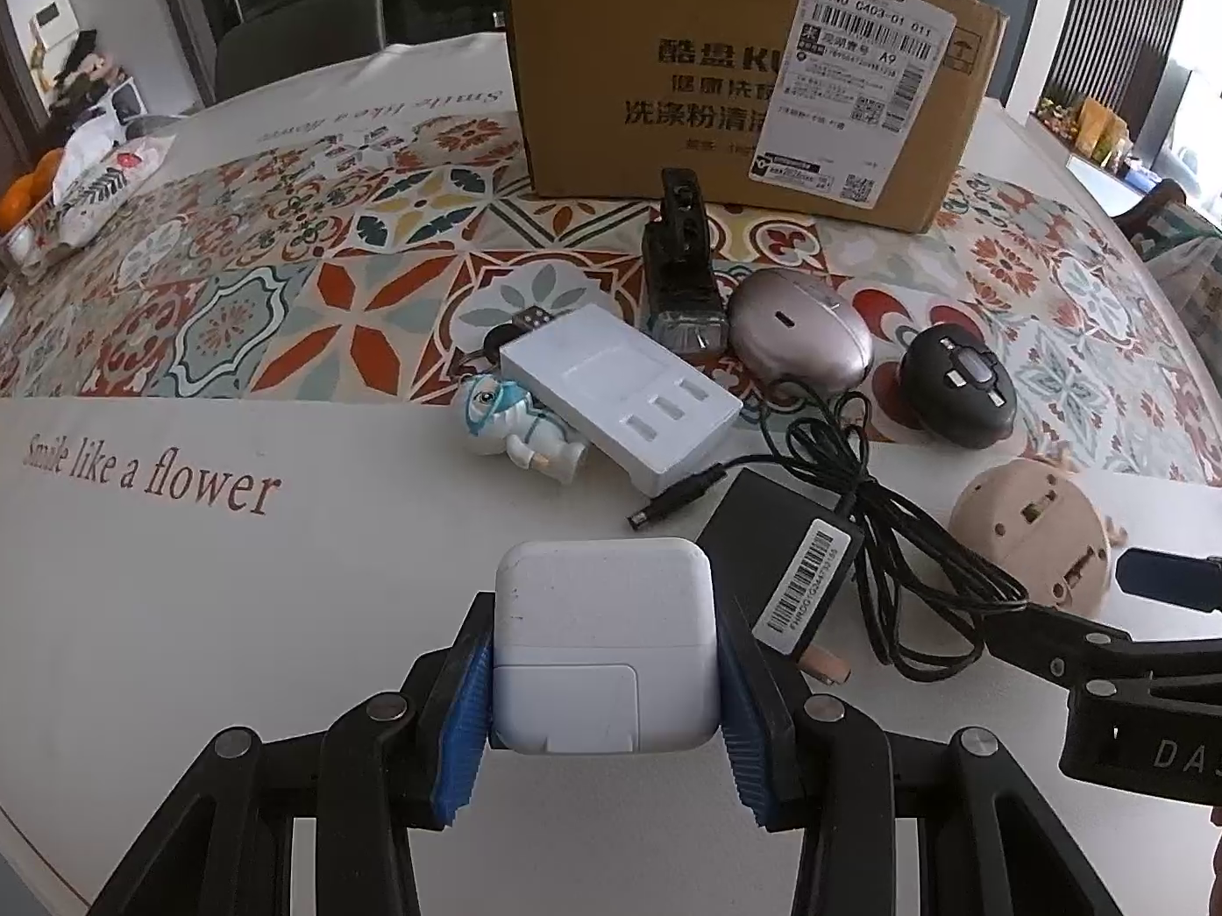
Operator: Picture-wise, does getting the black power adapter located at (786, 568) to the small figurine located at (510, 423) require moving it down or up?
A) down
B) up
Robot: B) up
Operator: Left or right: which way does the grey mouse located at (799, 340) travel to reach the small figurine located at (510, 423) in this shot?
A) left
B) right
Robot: A) left
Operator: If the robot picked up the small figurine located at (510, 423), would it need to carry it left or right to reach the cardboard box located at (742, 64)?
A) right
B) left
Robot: A) right
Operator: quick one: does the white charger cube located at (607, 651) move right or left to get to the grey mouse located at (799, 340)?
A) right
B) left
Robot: A) right
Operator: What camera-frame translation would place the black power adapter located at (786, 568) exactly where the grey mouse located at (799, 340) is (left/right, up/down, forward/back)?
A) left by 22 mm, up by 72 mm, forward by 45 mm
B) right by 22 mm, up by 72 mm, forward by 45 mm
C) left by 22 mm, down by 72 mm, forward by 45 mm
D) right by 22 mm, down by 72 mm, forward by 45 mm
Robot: B) right by 22 mm, up by 72 mm, forward by 45 mm
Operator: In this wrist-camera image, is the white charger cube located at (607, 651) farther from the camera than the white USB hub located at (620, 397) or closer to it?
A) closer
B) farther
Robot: A) closer
